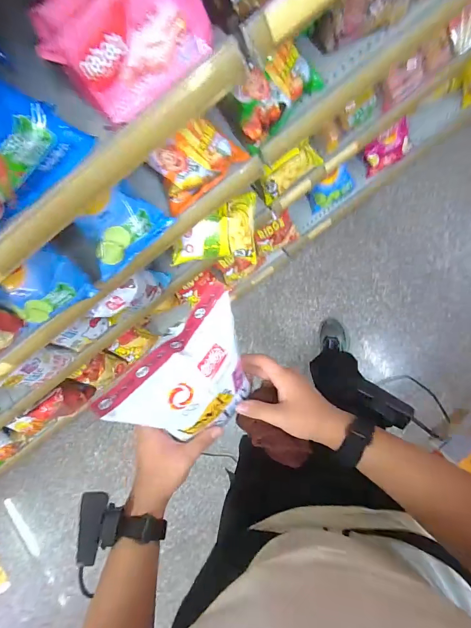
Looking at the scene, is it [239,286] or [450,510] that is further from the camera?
[239,286]

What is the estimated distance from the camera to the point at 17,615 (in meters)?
1.502

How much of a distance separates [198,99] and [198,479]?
136.4 cm

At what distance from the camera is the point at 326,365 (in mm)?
1150

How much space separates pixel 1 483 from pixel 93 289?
1.392m

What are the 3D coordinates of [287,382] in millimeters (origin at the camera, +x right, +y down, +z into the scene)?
(63, 84, 409)

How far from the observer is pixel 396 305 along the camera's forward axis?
1.253m

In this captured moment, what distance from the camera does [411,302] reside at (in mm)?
1249

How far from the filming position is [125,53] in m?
0.313

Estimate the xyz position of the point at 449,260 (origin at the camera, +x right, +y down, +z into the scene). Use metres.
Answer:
(0.775, -0.194, 1.218)

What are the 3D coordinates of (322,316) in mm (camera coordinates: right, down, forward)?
(336, 10, 1293)

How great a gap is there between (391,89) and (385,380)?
3.042 ft

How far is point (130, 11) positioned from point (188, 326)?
28.9cm

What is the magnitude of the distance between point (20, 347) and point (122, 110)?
1.667ft

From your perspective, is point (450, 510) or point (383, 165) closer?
point (450, 510)

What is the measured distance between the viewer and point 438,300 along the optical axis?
1.240 meters

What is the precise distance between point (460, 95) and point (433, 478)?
1172 mm

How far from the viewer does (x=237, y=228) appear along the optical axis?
2.488 feet

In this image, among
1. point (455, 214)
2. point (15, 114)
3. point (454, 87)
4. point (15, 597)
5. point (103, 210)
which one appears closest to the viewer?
point (15, 114)

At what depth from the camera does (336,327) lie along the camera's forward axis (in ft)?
4.200

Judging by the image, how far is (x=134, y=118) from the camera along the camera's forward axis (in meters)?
0.353

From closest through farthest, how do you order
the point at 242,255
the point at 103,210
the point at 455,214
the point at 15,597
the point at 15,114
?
the point at 15,114 → the point at 103,210 → the point at 242,255 → the point at 455,214 → the point at 15,597

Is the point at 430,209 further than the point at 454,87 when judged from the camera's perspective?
Yes
